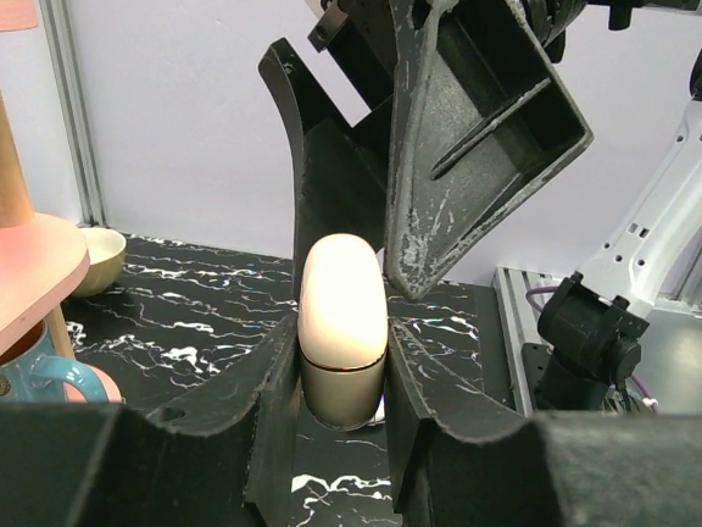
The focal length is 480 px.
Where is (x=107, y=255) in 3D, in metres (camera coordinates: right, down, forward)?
(-0.334, -0.011, 0.647)

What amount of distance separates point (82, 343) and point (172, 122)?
1.276ft

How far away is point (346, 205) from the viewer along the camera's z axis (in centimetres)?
20.8

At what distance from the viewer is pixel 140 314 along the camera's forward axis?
0.611m

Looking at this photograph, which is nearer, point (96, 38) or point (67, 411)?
point (67, 411)

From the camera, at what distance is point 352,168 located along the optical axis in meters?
0.213

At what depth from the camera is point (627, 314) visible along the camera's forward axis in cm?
42.0

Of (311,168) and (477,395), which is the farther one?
(311,168)

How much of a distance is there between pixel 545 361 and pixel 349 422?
0.522 m

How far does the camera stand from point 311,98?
0.693 feet

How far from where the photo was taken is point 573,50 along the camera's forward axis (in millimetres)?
647

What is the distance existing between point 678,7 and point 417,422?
0.283 m

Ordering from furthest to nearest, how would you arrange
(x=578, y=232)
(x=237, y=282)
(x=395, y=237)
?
(x=578, y=232), (x=237, y=282), (x=395, y=237)

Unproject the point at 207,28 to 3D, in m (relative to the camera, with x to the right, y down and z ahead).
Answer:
(-0.210, -0.344, 0.693)

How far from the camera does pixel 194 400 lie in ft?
0.265

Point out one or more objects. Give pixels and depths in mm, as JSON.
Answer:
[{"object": "case", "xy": [343, 320], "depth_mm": 111}]

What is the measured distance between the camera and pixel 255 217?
0.821 m

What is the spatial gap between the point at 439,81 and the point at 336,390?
0.095m
